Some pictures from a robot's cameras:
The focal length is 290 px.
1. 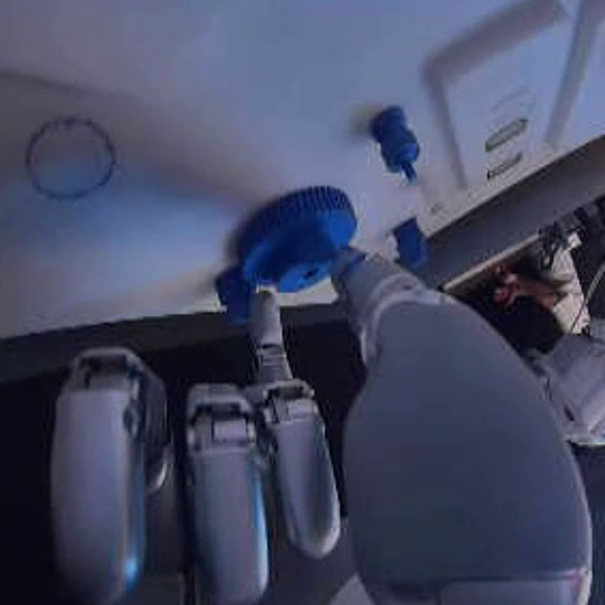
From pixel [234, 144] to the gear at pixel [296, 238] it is 5.2 centimeters.
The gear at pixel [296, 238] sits 13.3 centimeters from the camera.
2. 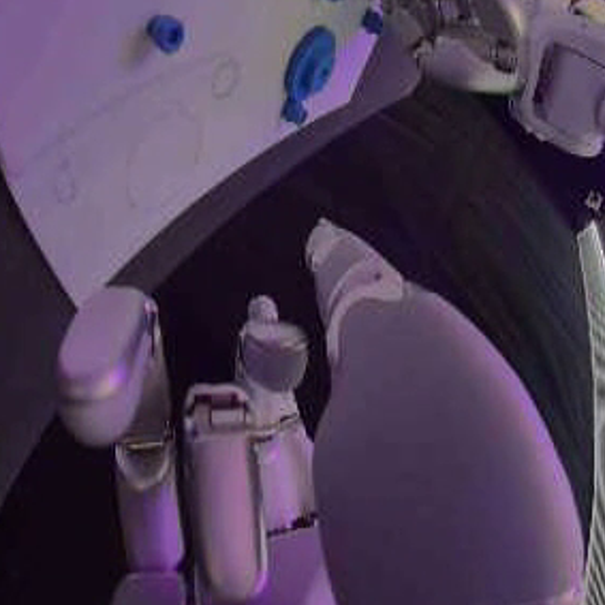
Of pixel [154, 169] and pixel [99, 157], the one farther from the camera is pixel [154, 169].
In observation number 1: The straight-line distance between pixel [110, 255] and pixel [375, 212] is 14.0 centimeters.
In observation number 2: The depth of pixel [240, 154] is 26.8 centimeters.
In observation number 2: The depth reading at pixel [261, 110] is 24.8 centimeters.
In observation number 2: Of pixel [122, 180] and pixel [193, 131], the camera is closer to pixel [122, 180].
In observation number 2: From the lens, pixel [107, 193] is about 15.6 centimeters away.
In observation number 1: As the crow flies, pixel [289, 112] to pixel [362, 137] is 3.5 centimeters.
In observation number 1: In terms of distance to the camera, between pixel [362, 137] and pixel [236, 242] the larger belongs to pixel [236, 242].
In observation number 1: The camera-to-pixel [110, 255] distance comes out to 10.0 centimeters.
